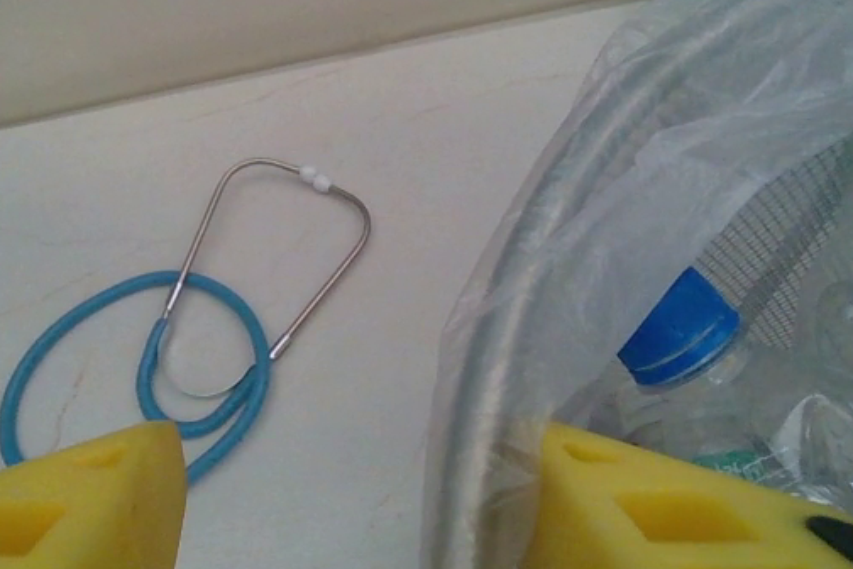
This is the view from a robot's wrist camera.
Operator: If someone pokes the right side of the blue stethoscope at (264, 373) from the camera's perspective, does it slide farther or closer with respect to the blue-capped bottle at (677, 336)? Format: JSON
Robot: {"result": "farther"}
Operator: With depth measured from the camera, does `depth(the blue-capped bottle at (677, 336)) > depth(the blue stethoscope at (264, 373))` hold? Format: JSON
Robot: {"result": "no"}
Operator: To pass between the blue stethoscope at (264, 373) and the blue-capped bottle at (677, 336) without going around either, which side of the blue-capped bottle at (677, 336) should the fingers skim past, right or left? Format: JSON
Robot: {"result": "left"}
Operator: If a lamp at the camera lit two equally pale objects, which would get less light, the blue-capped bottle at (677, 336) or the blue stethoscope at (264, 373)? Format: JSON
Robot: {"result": "the blue stethoscope"}
